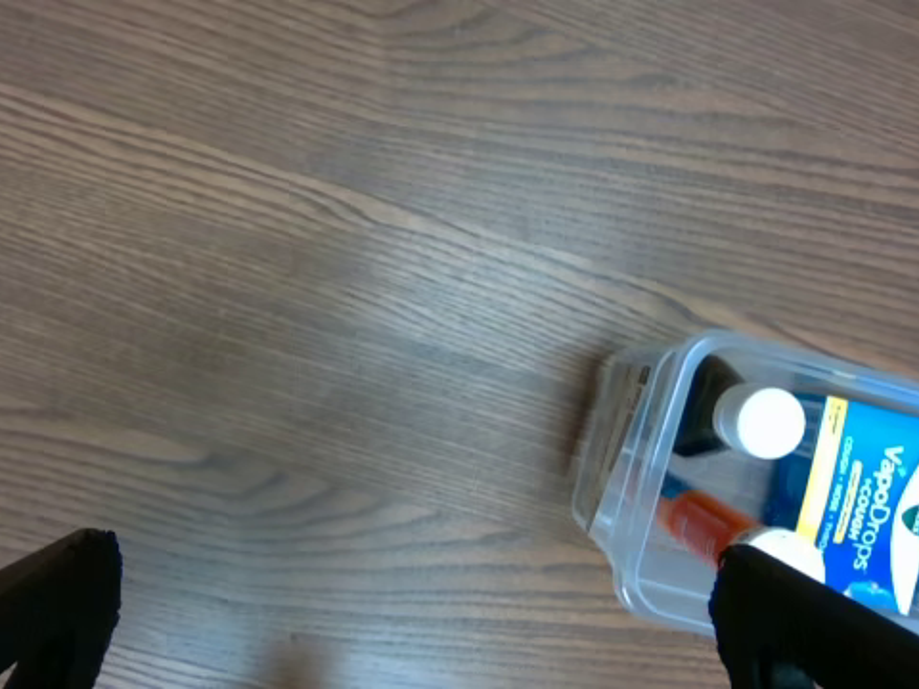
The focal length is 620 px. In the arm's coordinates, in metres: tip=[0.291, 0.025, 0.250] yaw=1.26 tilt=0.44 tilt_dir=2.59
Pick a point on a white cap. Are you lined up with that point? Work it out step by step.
White cap: pixel (759, 412)
Spot straight below the gripper: (362, 392)
Offset right in the picture ≈ 0.159 m
Offset up in the picture ≈ 0.003 m
Picture right, in the arm's axes = (cos(yaw), sin(yaw)) = (cos(1.26), sin(1.26)) = (0.306, 0.952)
Picture up, in the arm's axes = (-sin(yaw), cos(yaw)) = (-0.952, 0.306)
Move = offset right × picture right + offset up × picture up = 0.159 × (0.306, 0.952) + 0.003 × (-0.952, 0.306) = (0.046, 0.152) m
Goal = tip + move = (0.291, 0.025) + (0.046, 0.152) = (0.337, 0.177) m
Distance to move = √(0.046² + 0.152²) = 0.159 m
Lined up (within 0.02 m)? 0.159 ≥ 0.02, so no
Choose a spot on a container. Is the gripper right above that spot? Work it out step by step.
Container: pixel (623, 462)
Spot straight below the gripper: (362, 392)
Offset right in the picture ≈ 0.118 m
Offset up in the picture ≈ -0.025 m
Picture right, in the arm's axes = (cos(yaw), sin(yaw)) = (cos(1.26), sin(1.26)) = (0.306, 0.952)
Picture up, in the arm's axes = (-sin(yaw), cos(yaw)) = (-0.952, 0.306)
Move = offset right × picture right + offset up × picture up = 0.118 × (0.306, 0.952) + (-0.025) × (-0.952, 0.306) = (0.060, 0.105) m
Goal = tip + move = (0.291, 0.025) + (0.060, 0.105) = (0.351, 0.130) m
Distance to move = √(0.060² + 0.105²) = 0.121 m
Lined up (within 0.02 m)? 0.121 ≥ 0.02, so no
